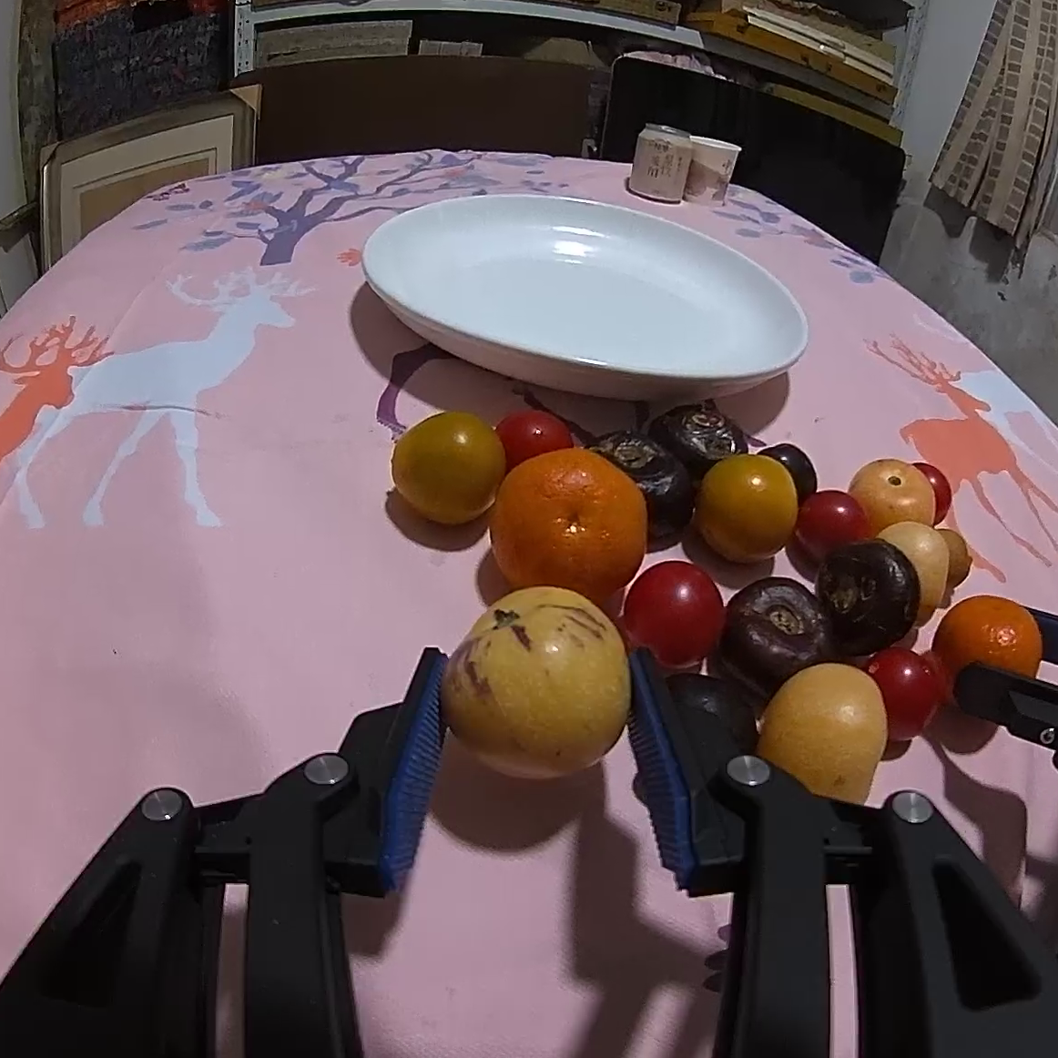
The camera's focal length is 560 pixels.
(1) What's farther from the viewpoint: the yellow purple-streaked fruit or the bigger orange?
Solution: bigger orange
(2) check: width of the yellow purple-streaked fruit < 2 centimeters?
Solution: Nope.
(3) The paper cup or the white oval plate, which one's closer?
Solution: white oval plate
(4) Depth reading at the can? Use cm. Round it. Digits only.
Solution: 53
